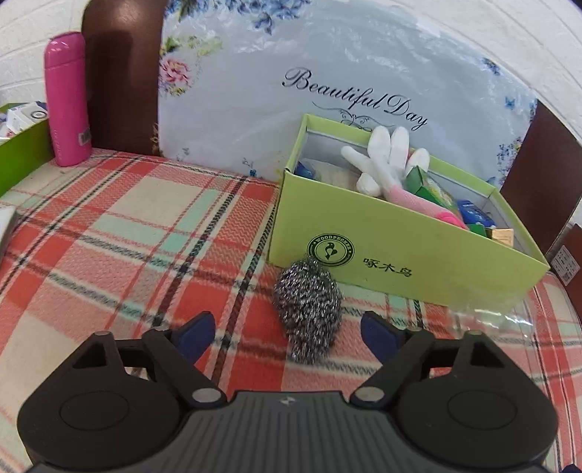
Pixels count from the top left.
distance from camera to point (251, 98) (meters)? Approx. 0.292m
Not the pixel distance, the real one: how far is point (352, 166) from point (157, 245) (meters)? Approx. 0.229m
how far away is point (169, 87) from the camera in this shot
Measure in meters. Approx. 0.283m
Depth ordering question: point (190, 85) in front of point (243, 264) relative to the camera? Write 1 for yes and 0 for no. 0
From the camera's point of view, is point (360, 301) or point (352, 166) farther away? Point (352, 166)
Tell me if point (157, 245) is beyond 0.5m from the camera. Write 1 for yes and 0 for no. 0
